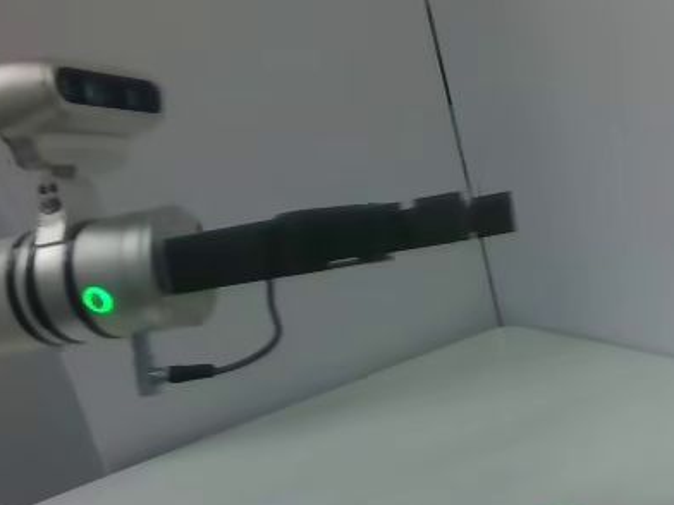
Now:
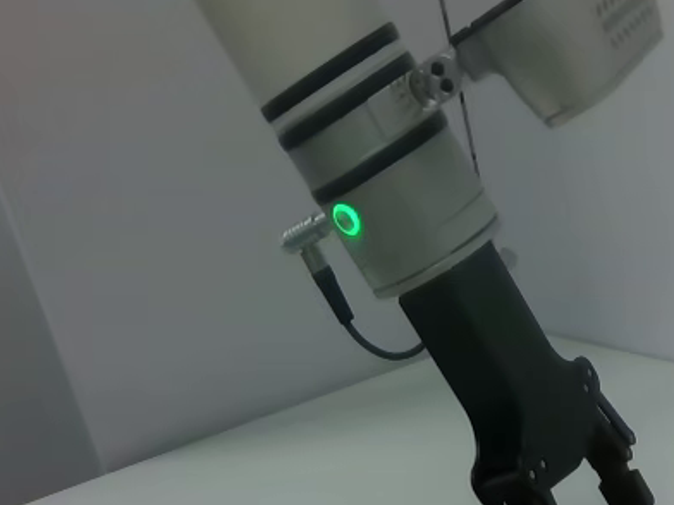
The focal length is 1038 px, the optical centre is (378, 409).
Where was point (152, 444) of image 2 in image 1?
[153, 444]
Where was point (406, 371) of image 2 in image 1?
[400, 368]
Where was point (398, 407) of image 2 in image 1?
[393, 404]
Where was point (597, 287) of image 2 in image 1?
[584, 282]
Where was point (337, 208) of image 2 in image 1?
moved
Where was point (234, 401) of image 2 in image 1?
[233, 401]
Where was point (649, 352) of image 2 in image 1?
[636, 345]
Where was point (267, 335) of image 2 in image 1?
[263, 336]
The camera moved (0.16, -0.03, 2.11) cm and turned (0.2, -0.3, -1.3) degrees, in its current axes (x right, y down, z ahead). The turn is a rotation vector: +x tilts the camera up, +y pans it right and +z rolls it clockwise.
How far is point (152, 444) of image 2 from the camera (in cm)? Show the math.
Same point in image 1: (153, 444)
Lens distortion: small
Corrected for the turn = (153, 444) rotated by (-0.2, 0.3, 1.3) degrees = (158, 443)
Shift in x = 158 - 152 = 6 px, too small to triangulate
Depth by eye: about 90.9 cm
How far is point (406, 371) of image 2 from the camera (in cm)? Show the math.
Same point in image 1: (400, 368)
Lens distortion: small
Corrected for the turn = (400, 368) rotated by (-0.2, 0.3, 1.3) degrees = (406, 372)
Shift in y = 372 - 371 = 1 px, too small to triangulate
Depth by eye: about 96.8 cm
